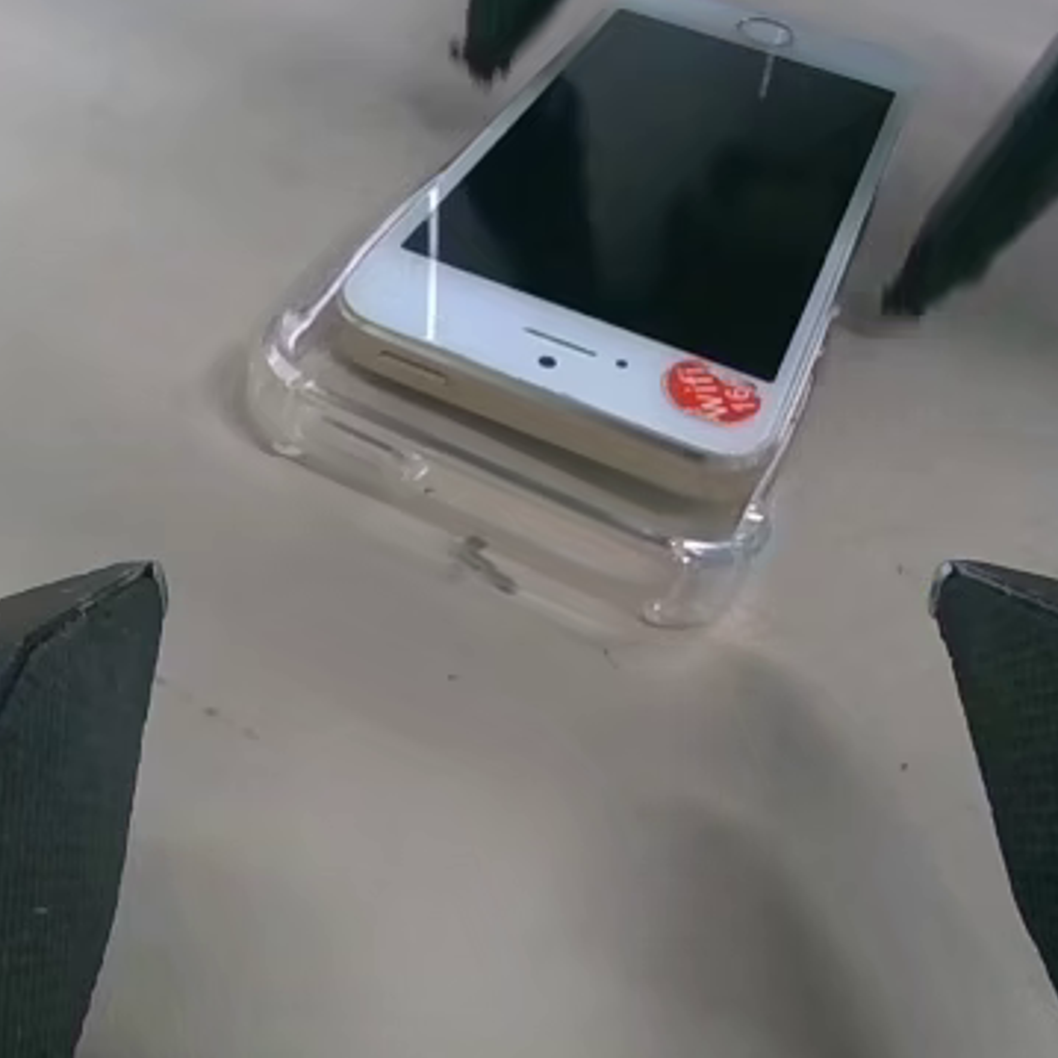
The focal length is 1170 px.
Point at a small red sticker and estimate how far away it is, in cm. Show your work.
Pixel: (699, 390)
Endpoints: (666, 373), (755, 414)
Size in the image = √((755 − 666)² + (414 − 373)²) = 98 px
Real size ≈ 1.1 cm
Depth = focal length × real size ÷ size in the image = 1170 × 1.1 ÷ 98 = 13.1 cm
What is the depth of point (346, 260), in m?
0.16
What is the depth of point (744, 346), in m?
0.14
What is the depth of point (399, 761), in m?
0.11
